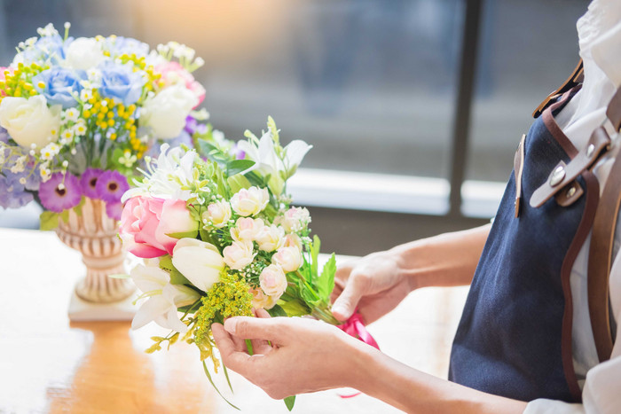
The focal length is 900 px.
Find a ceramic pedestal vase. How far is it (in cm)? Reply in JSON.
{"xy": [98, 265], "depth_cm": 133.9}
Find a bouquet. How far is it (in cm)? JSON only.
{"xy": [223, 238], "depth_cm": 102.9}
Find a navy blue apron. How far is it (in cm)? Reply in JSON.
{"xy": [526, 283], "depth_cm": 94.7}
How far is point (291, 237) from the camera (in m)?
1.091
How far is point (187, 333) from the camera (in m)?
1.027
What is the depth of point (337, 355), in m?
0.975
